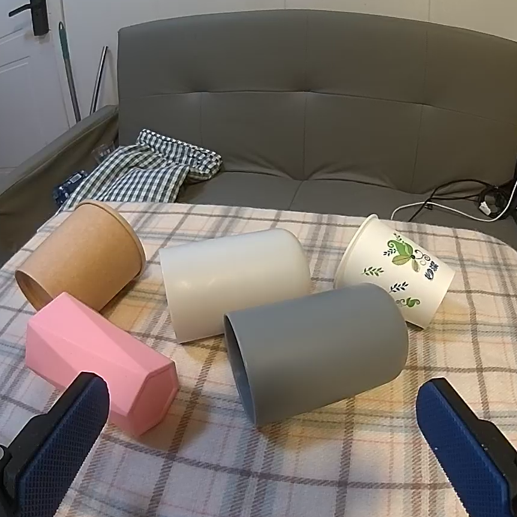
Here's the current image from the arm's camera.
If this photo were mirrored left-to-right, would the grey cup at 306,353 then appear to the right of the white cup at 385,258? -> Yes.
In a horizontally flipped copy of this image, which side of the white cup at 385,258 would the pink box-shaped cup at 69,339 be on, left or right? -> Right.
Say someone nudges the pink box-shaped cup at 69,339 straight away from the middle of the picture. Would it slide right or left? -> Left.
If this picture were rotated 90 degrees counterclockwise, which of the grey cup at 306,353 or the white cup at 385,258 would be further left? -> The white cup.
